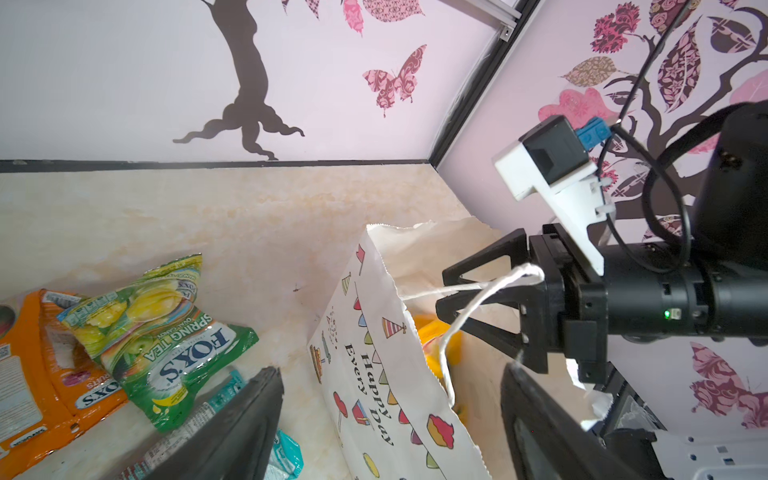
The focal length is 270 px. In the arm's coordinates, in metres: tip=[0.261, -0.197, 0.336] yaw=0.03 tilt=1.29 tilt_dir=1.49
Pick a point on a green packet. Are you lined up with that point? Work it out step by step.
Green packet: at (161, 345)
Spot straight below the gripper: below the picture
Offset right in the picture ≈ -0.159 m
Offset up in the picture ≈ 0.099 m
Picture right, in the arm's axes = (cos(yaw), sin(yaw)) = (cos(0.03), sin(0.03)) = (1.000, 0.030)
Picture up, in the arm's axes = (-sin(yaw), cos(yaw)) = (-0.030, 1.000)
Move = offset right × picture right + offset up × picture up = -0.159 × (1.000, 0.030) + 0.099 × (-0.030, 1.000) = (-0.162, 0.094) m
Goal = tip + move = (0.261, -0.197) + (-0.162, 0.094) = (0.099, -0.103) m
Length of the move = √((-0.162)² + 0.094²) = 0.187 m
Lined up (within 0.02 m)? 0.187 ≥ 0.02, so no
